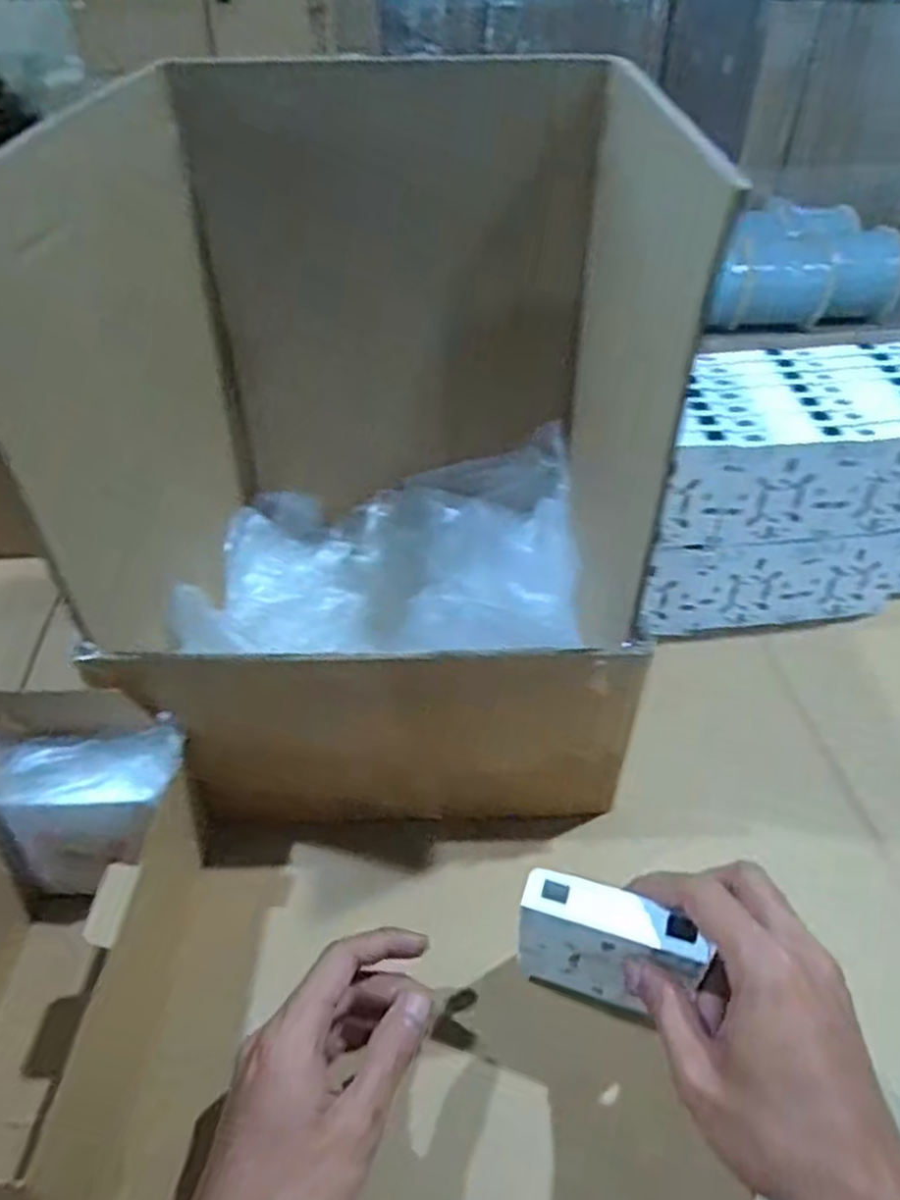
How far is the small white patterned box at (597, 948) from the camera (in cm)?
38.1
